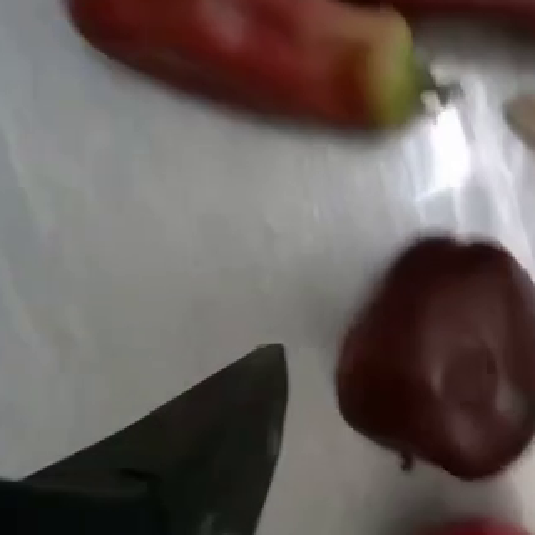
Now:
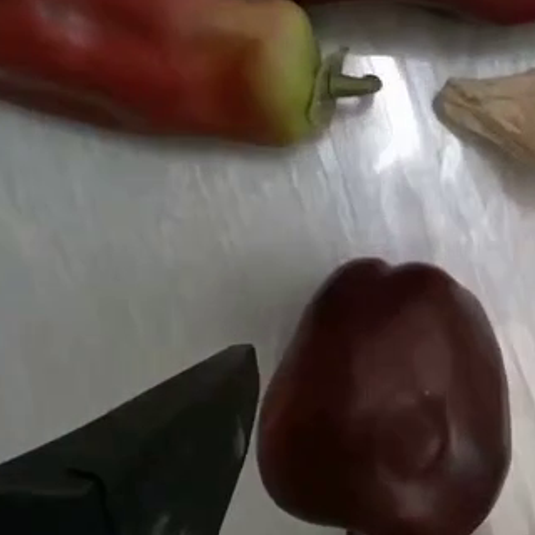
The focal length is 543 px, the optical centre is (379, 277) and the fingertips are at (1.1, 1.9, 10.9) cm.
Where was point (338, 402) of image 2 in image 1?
[406, 345]
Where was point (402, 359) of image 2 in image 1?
[465, 316]
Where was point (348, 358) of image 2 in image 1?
[417, 313]
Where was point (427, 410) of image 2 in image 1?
[481, 357]
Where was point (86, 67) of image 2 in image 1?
[234, 56]
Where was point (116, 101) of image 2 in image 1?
[253, 86]
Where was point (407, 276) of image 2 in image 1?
[473, 249]
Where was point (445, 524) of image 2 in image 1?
[486, 453]
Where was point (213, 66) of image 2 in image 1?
[331, 63]
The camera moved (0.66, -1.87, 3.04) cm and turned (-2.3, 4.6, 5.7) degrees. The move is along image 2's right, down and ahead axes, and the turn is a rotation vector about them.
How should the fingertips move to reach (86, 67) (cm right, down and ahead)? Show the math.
Same point in image 1: (234, 56)
Lens distortion: small
Corrected for the turn = (234, 56) rotated by (2.3, -4.6, -5.7) degrees = (160, 42)
Disparity in x = 160 - 86 = 74 px
Pixels from centre = 160 - 379 = -219 px
Depth = (focal length * move right - pixels from centre * move ahead) / disparity = (543 * 0.66 - (-219) * 3.04) / 74 = (358.38 - (-665.76)) / 74 = 1024.14 / 74 = 13.8 cm
Right of the camera = (x - centre x) * depth / focal length = (86 - 379) * 13.8 / 543 = -7.4 cm
Down from the camera = (y - centre y) * depth / focal length = (67 - 277) * 13.8 / 543 = -5.3 cm
From the fingertips = (right, down, depth) - fingertips = (-7.4, -5.3, 13.8) - (1.1, 1.9, 10.9) = (-8.5, -7.2, 2.9) cm
Between the fingers? no
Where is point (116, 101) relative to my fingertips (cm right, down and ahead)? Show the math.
Same point in image 1: (253, 86)
Lens distortion: small
Corrected for the turn = (253, 86) rotated by (2.3, -4.6, -5.7) degrees = (183, 73)
Disparity in x = 183 - 116 = 67 px
Pixels from centre = 183 - 379 = -196 px
Depth = (focal length * move right - pixels from centre * move ahead) / disparity = (543 * 0.66 - (-196) * 3.04) / 67 = (358.38 - (-595.84)) / 67 = 954.22 / 67 = 14.2 cm
Right of the camera = (x - centre x) * depth / focal length = (116 - 379) * 14.2 / 543 = -6.9 cm
Down from the camera = (y - centre y) * depth / focal length = (101 - 277) * 14.2 / 543 = -4.6 cm
From the fingertips = (right, down, depth) - fingertips = (-6.9, -4.6, 14.2) - (1.1, 1.9, 10.9) = (-8.0, -6.5, 3.3) cm
Between the fingers? no
